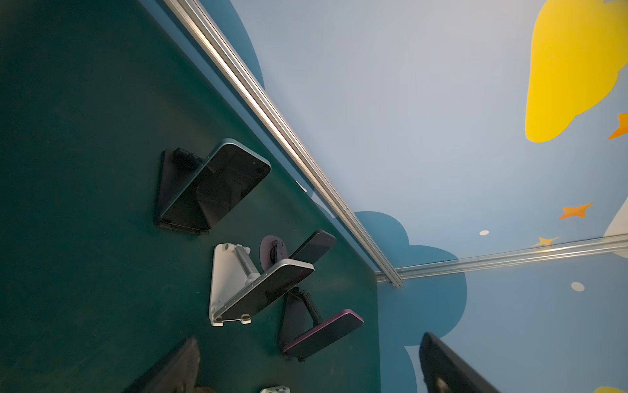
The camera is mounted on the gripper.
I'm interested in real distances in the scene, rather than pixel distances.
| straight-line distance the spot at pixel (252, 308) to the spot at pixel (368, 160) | 39.9 cm. |
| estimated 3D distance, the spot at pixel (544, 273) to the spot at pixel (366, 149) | 70.1 cm. |
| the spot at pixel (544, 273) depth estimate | 68.9 cm. |
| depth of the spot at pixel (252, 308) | 32.4 cm. |
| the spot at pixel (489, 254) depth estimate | 76.1 cm. |
